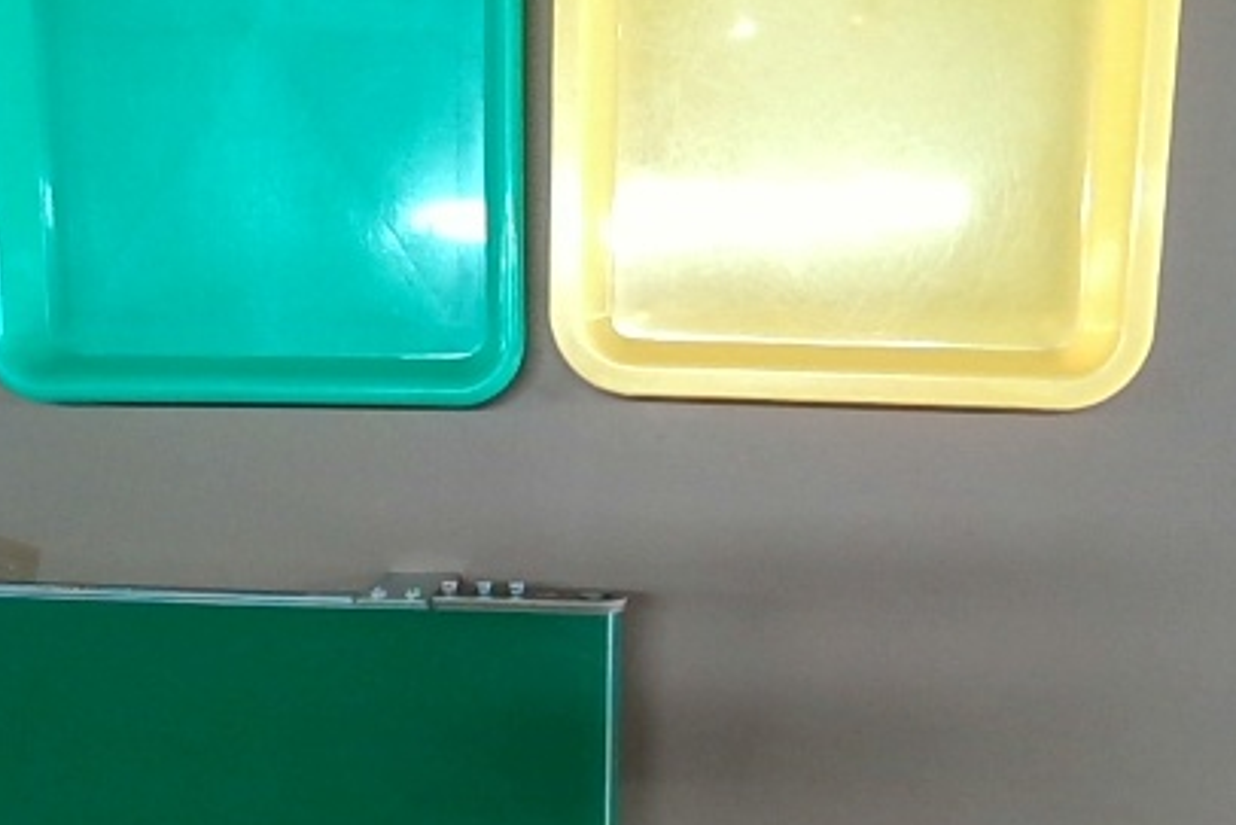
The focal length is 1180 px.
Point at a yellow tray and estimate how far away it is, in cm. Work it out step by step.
Position in the image: (866, 25)
Edge pixels: (556, 88), (1171, 95)
Size in the image = sqrt((1171 - 556)^2 + (95 - 88)^2) = 615 px
Physical size: about 26.4 cm
Depth = focal length * physical size / size in the image = 1180 * 26.4 / 615 = 50.7 cm
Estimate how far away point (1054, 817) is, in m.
0.570
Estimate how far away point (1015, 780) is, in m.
0.568
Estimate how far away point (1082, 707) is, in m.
0.562
